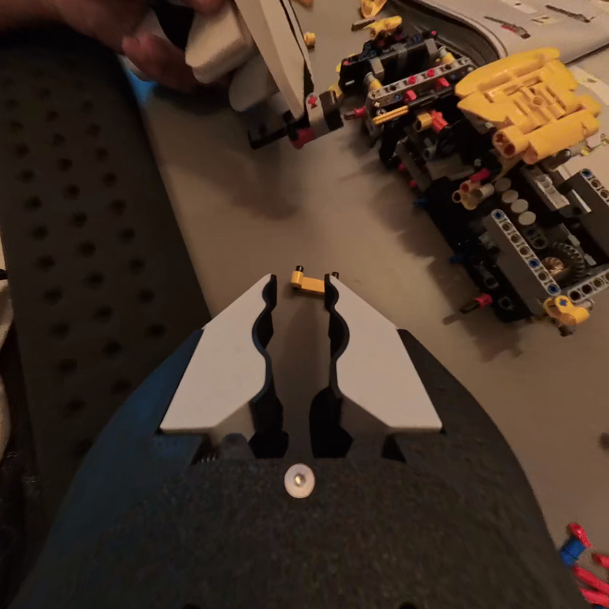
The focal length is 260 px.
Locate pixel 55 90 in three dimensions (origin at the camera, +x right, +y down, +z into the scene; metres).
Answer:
(-0.176, -0.151, 0.180)

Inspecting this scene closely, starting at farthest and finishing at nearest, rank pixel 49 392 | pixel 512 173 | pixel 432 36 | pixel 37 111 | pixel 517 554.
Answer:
1. pixel 432 36
2. pixel 37 111
3. pixel 512 173
4. pixel 49 392
5. pixel 517 554

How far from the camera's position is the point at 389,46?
20.0 centimetres

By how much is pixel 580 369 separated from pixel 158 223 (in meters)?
0.287

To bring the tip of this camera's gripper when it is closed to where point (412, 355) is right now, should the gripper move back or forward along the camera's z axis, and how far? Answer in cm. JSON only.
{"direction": "back", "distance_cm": 6.9}

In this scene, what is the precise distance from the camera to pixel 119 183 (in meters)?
0.165

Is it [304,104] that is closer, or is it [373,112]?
[304,104]

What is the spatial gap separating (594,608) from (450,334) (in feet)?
0.491

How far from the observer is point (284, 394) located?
0.510 feet

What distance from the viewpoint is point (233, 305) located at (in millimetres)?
107

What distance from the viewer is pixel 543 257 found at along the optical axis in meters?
0.168

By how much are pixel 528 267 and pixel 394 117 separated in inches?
4.77

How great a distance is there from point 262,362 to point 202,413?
0.072 ft

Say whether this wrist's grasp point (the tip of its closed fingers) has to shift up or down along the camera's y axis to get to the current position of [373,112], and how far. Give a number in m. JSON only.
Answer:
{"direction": "up", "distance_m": 0.125}

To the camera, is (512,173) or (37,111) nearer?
(512,173)

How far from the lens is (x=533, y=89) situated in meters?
0.135

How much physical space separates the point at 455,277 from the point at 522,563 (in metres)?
0.167

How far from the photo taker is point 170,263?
6.18 inches

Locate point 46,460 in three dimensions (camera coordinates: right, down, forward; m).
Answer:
(-0.125, 0.076, 0.124)

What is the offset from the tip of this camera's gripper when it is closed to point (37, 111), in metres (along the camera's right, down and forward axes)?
(-0.181, -0.116, 0.022)

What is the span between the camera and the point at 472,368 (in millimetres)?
163

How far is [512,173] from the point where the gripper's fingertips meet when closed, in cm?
14.1

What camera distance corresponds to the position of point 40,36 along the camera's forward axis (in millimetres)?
191

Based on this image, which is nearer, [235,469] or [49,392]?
[235,469]

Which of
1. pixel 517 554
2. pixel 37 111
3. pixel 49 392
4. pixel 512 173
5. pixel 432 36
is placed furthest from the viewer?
pixel 432 36

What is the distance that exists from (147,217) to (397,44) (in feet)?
0.735

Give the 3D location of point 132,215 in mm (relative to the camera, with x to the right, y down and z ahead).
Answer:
(-108, -56, 160)
